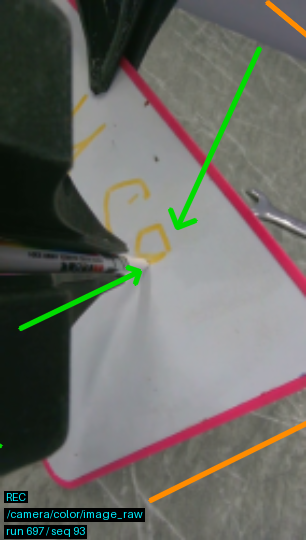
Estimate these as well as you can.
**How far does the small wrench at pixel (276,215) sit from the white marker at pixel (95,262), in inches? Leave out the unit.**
13.4

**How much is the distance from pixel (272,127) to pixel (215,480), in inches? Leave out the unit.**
19.3

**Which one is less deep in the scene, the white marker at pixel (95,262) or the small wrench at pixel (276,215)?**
white marker

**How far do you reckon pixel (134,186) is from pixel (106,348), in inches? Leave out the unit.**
4.6

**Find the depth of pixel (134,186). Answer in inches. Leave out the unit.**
7.5

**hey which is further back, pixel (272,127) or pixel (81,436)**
pixel (272,127)

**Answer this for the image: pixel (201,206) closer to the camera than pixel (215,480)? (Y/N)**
Y

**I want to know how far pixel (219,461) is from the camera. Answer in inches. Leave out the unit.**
11.4

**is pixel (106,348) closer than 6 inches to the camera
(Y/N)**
N

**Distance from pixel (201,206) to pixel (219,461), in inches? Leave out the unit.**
10.7

